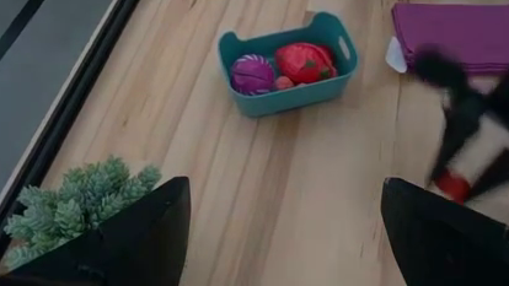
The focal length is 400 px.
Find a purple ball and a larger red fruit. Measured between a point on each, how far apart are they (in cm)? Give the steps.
Purple ball: pixel (251, 70), depth ≈ 46.5 cm
Larger red fruit: pixel (305, 63), depth ≈ 47.1 cm
Gap in the image plane ≈ 6.5 cm
Depth gap = 47.1 - 46.5 = 0.6 cm
Total distance = √(gap in the image plane² + depth gap²) = √(6.5² + 0.6²) = 6.5 cm
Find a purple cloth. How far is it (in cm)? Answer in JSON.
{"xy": [483, 33], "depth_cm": 52.6}
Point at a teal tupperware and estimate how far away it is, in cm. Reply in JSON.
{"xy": [325, 32], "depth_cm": 49.7}
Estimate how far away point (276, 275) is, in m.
0.395
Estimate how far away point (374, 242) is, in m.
0.408
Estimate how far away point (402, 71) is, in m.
0.499
